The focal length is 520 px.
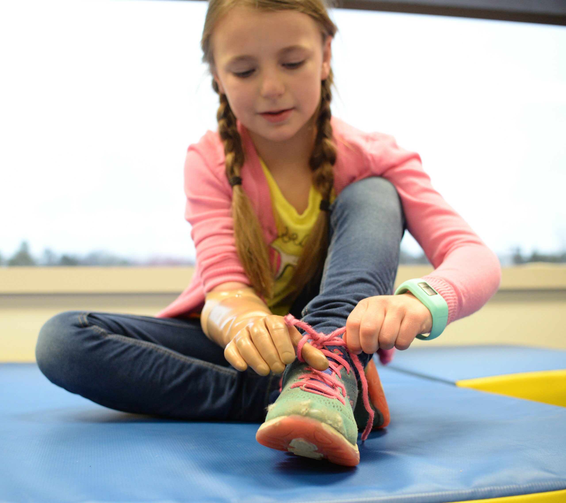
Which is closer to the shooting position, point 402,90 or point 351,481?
point 351,481

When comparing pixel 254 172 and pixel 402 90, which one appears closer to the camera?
pixel 254 172

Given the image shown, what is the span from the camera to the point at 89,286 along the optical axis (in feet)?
5.42

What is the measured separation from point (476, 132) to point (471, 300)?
5.10ft

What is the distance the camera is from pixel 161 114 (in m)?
1.83

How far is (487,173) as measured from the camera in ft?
6.72

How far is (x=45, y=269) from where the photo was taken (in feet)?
5.38

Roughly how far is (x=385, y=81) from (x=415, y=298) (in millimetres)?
1587

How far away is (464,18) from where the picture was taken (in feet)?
6.86

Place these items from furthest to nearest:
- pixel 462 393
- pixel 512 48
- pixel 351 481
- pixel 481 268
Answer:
pixel 512 48
pixel 462 393
pixel 481 268
pixel 351 481

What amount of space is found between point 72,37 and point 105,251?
2.48ft

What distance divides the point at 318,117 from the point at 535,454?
0.64 metres

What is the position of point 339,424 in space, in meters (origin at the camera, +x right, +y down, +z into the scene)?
(0.05, 0.16, 0.47)

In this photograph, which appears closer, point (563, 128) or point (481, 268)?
point (481, 268)

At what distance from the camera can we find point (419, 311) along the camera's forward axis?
0.58 metres

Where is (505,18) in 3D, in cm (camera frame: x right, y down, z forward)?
(90, -95, 211)

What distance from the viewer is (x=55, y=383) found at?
762mm

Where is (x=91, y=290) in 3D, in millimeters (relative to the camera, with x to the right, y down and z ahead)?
(-608, 123, 1655)

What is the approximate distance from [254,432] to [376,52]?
1.71 m

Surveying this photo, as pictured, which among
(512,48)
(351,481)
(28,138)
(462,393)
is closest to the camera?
(351,481)

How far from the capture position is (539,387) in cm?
113

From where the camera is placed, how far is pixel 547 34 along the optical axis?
2.20 m

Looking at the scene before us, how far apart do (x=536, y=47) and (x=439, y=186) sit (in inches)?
30.7
